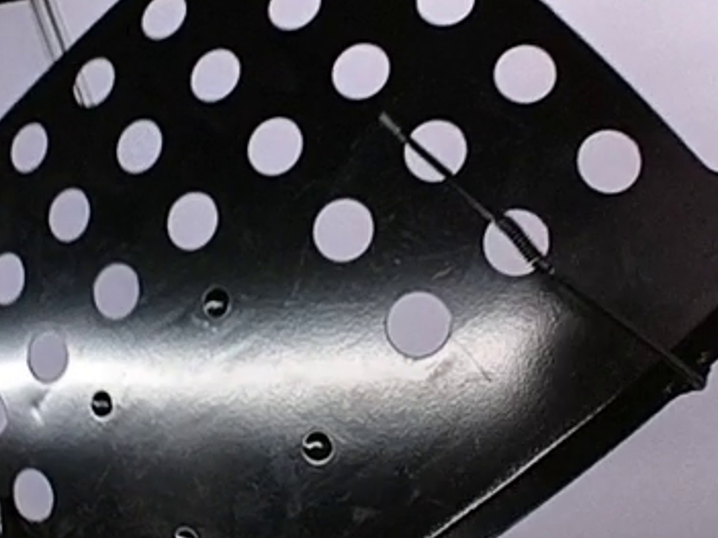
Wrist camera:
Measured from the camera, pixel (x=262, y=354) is 24.0 centimetres away.
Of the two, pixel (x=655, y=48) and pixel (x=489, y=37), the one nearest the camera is pixel (x=489, y=37).
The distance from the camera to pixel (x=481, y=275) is 22.4 centimetres.
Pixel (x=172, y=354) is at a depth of 25.0 centimetres.
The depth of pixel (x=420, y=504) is 21.9 centimetres.
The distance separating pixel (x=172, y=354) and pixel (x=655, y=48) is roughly 47.4 centimetres.
